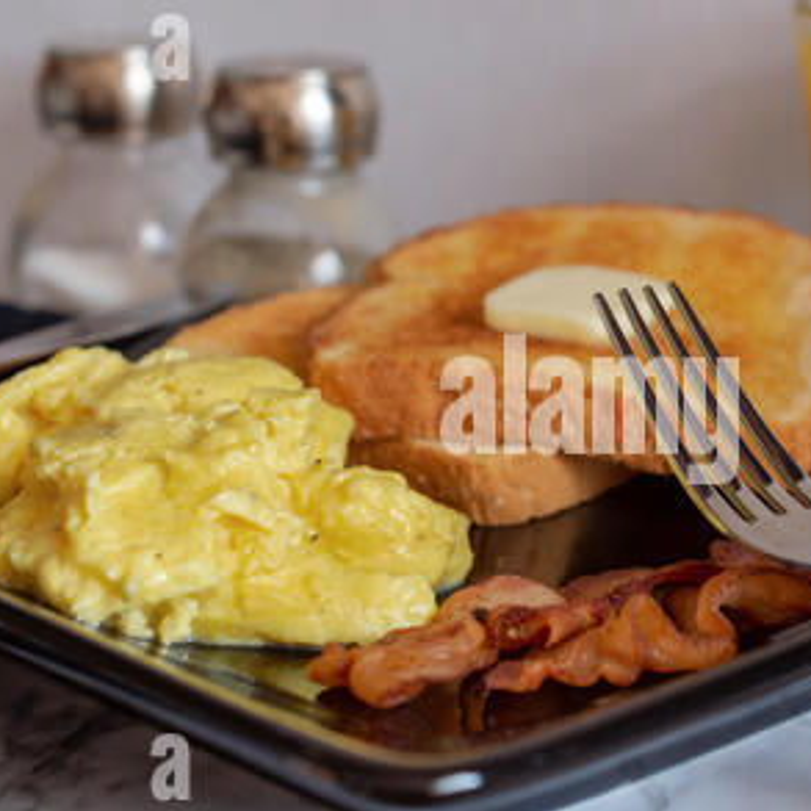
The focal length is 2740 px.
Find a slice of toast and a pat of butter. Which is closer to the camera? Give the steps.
Slice of toast: pixel (693, 250), depth: about 58.3 cm
Pat of butter: pixel (563, 303), depth: about 52.2 cm
Comparison: 52.2 < 58.3
Closer to the camera: pat of butter
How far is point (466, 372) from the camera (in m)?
0.511
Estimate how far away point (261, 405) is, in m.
0.453
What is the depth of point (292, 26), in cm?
78.4
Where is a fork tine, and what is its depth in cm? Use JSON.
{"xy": [671, 397], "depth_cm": 47.7}
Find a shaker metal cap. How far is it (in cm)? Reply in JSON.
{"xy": [292, 112], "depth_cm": 68.7}
